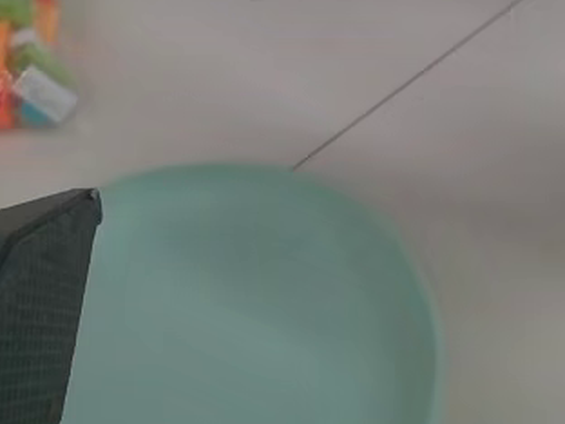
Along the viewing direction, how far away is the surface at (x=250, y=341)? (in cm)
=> Around 28.3 cm.
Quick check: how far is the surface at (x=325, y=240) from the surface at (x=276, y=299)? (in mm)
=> approx 35 mm
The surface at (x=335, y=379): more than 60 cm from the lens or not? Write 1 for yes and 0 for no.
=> 0
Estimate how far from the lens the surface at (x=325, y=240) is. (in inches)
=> About 12.2 in.
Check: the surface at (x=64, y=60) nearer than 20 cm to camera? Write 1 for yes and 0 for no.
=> 0
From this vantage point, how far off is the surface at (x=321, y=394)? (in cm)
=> Approximately 26.2 cm.
